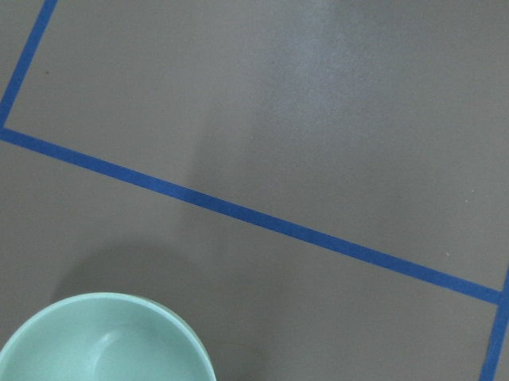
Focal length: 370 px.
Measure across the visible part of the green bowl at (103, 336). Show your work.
True size ≈ 10.5 cm
Edge pixels: (12, 336), (196, 336)
Apparent size = 196 - 12 = 184 px
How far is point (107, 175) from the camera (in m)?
0.280
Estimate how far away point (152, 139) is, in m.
0.283
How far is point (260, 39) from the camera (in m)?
0.290
